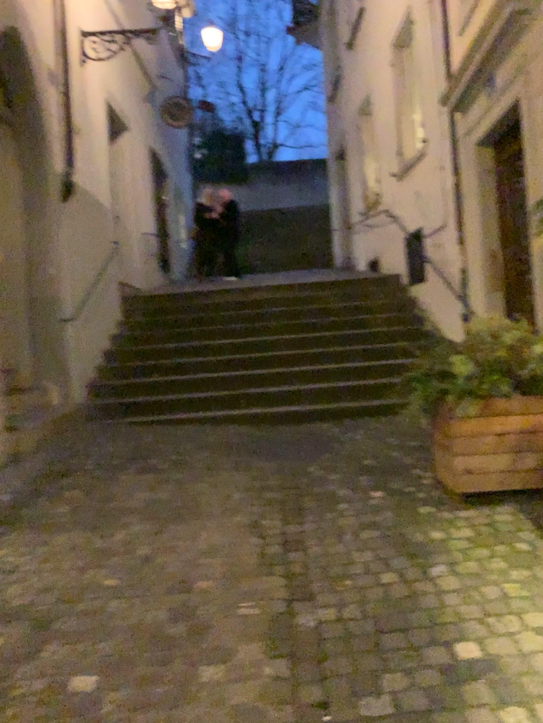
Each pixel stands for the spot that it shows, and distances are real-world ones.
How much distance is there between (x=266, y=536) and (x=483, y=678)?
4.55 feet

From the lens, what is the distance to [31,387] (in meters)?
4.56

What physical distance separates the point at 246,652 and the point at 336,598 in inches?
18.5

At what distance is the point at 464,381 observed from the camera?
3160 mm

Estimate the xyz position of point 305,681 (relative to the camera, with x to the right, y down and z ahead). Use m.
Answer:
(0.12, 1.08, 1.99)

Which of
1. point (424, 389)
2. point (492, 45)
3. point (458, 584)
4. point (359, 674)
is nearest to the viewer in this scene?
point (359, 674)

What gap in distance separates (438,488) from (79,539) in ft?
6.45

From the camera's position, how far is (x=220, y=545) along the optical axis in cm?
301

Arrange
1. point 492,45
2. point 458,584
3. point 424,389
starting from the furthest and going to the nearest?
point 492,45 → point 424,389 → point 458,584

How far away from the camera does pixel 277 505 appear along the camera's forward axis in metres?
3.49

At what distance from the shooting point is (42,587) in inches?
106

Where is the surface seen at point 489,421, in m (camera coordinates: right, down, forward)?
(1.10, 0.34, 3.05)

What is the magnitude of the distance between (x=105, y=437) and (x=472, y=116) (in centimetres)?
382

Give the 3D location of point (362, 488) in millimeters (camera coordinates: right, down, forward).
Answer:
(549, 809, 3625)

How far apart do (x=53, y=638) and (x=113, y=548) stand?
30.0 inches

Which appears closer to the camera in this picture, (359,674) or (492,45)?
(359,674)

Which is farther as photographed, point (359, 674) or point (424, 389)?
point (424, 389)

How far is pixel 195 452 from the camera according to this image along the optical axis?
15.1 feet

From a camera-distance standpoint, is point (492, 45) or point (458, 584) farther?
point (492, 45)

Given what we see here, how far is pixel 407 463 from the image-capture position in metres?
3.97

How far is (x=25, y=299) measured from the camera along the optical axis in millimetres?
4547

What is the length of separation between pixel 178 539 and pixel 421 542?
3.97 feet

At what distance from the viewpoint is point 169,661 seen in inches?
83.1
